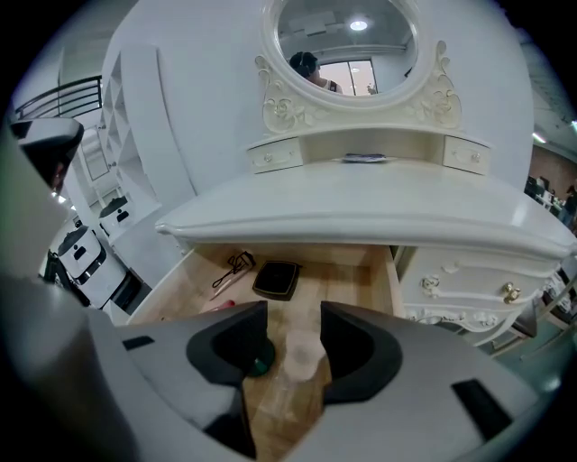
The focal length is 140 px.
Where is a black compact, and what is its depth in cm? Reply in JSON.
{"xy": [277, 279], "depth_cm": 21.4}
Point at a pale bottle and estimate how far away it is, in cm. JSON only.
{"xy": [302, 355], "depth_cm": 13.0}
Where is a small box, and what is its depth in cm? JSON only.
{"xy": [365, 158], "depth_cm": 28.8}
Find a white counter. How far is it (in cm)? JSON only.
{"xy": [361, 217], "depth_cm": 9.8}
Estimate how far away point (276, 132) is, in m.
0.405
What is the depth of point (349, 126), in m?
0.258
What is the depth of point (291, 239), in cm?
12.2
